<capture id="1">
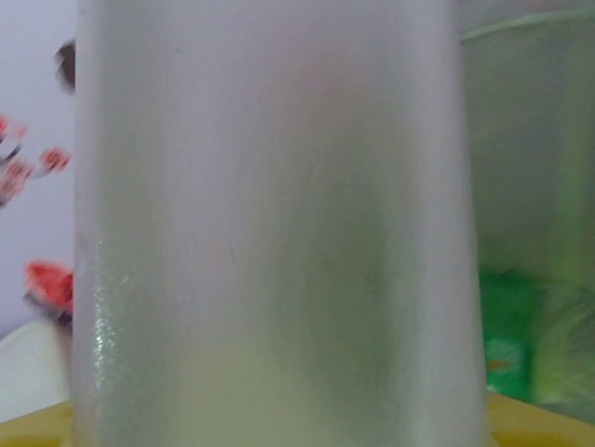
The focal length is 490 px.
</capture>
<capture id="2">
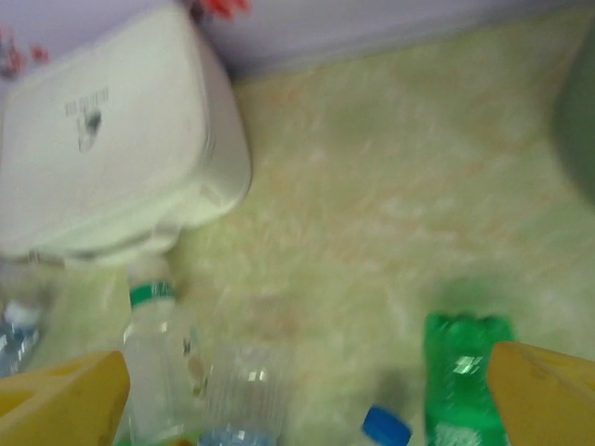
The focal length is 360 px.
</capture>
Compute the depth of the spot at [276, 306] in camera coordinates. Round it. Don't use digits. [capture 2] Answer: thirty-four centimetres
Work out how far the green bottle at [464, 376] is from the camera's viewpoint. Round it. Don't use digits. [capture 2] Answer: twenty-three centimetres
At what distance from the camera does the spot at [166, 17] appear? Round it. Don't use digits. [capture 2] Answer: thirty-seven centimetres
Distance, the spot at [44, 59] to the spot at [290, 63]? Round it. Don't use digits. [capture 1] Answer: thirty-one centimetres
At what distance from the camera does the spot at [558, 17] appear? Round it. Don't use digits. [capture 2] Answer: thirty-four centimetres
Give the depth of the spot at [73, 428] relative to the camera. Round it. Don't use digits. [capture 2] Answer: seven centimetres
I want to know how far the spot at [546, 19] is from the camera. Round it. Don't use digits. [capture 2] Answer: thirty-five centimetres
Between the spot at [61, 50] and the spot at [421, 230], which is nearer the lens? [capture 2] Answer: the spot at [421, 230]
